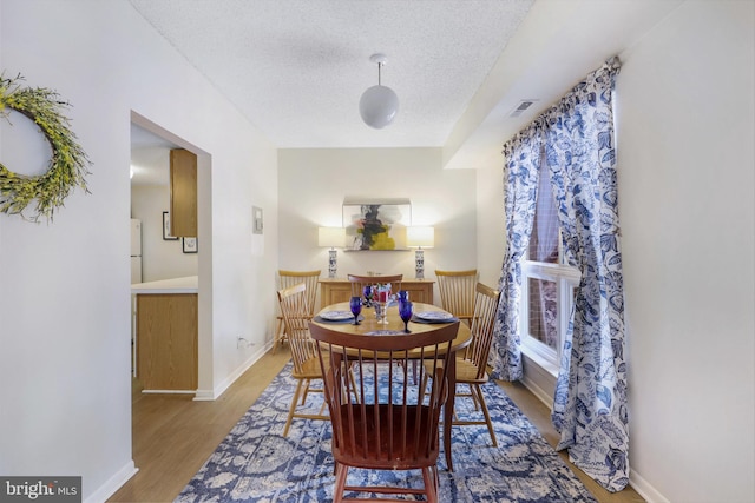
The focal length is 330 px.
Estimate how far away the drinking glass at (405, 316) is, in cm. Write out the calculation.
Edges: (405, 300), (405, 333)
True size ≈ 18.1 cm
Size in pixels = 333 - 300 = 33 px
Depth = focal length · true size / size in pixels = 330 · 18.1 / 33 = 181.0 cm
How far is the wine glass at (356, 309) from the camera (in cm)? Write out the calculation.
Edges: (355, 296), (355, 325)
True size ≈ 17.0 cm
Size in pixels = 325 - 296 = 29 px
Depth = focal length · true size / size in pixels = 330 · 17.0 / 29 = 193.4 cm
